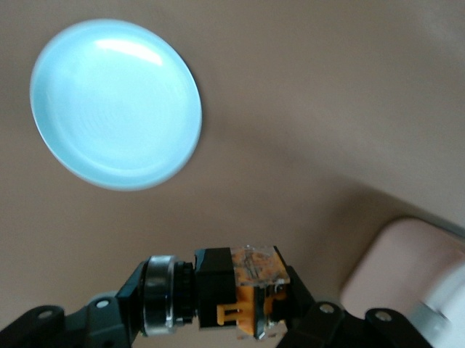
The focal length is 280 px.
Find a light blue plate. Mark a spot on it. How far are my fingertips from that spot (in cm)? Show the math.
Where the fingertips would meet: at (217, 283), depth ≈ 16.4 cm
Light blue plate: at (115, 101), depth ≈ 32.2 cm
Ahead = object depth − fingertip depth = 32.2 − 16.4 = 15.8 cm
Right of the fingertips ≈ -12.7 cm
Down from the fingertips ≈ -15.0 cm
Straight-line distance = √(ahead² + right² + down²) = √(15.8² + (-12.7)² + (-15.0)²) = 25.2 cm
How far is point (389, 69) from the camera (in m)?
0.356
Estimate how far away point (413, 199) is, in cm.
42.5
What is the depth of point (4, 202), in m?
0.354
